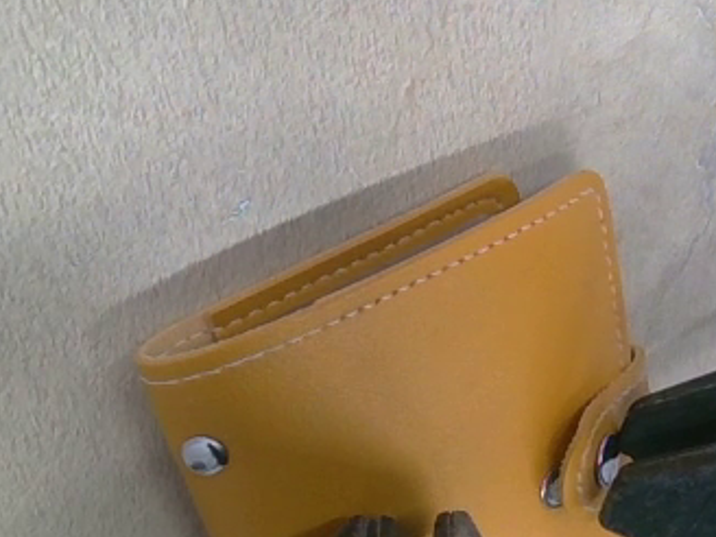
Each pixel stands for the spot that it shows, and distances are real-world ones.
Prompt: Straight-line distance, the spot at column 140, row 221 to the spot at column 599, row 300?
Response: 8 centimeters

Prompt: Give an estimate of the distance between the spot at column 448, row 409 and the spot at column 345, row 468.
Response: 2 centimeters

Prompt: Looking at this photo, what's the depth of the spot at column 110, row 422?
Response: 14 centimeters

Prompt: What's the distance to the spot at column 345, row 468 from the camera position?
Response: 14 centimeters

